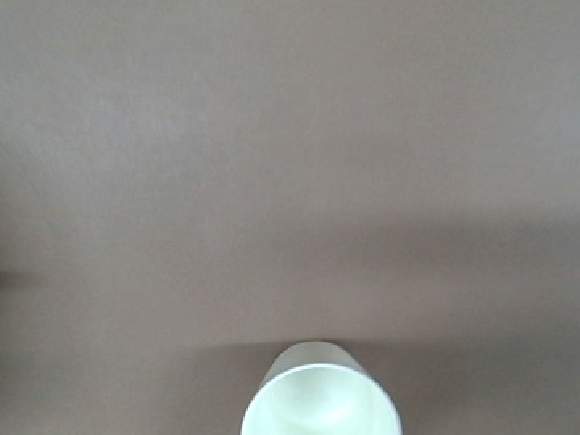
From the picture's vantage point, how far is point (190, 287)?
371 millimetres

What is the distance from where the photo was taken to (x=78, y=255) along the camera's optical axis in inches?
14.57

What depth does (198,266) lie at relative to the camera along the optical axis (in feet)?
1.216

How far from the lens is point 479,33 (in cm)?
36.3

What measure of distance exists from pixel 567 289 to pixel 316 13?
22.0 centimetres

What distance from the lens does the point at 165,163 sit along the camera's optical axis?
367 mm

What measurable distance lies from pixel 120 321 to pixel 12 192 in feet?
0.321

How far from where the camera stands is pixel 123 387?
1.230ft

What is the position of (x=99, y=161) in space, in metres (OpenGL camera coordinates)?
(-0.111, 0.032, -0.367)

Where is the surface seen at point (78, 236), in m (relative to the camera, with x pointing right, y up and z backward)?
(-0.125, -0.011, -0.370)

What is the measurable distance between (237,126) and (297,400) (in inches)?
6.47

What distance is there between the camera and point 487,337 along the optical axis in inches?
14.71

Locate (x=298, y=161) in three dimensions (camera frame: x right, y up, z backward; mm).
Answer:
(5, 32, -367)

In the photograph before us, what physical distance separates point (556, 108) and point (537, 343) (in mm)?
141

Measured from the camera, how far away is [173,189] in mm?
368

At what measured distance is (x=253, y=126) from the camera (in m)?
0.366

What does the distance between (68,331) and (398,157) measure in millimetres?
222

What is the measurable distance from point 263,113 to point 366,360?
15.9cm
